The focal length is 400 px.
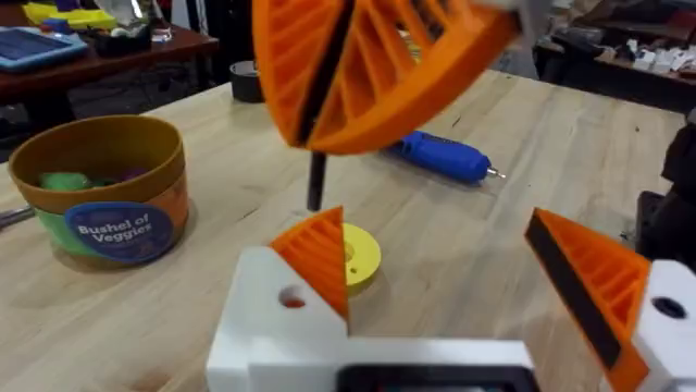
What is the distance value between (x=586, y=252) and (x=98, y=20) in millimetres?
1789

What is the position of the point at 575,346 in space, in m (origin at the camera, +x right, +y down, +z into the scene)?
(0.193, 0.122, 0.330)

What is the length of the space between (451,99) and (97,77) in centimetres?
135.4

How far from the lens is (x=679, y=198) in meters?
0.380

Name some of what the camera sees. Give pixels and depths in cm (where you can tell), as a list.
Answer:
- thin dark screw (315, 179)
- orange bucket (103, 191): 31.3 cm

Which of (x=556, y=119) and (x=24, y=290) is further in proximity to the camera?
(x=556, y=119)

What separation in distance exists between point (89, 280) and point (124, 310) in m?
0.057

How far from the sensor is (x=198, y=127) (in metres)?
0.625

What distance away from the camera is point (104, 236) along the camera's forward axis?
341mm

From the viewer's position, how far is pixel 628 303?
0.149m

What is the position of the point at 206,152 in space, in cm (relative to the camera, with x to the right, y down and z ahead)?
(-19.8, -6.7, 56.4)

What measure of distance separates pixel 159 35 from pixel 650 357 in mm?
1615

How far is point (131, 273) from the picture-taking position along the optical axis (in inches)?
14.81

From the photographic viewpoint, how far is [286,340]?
103 millimetres

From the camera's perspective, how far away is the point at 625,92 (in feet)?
5.540

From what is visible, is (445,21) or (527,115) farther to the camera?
(527,115)

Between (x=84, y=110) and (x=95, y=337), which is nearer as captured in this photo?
(x=95, y=337)

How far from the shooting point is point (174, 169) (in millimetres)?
359
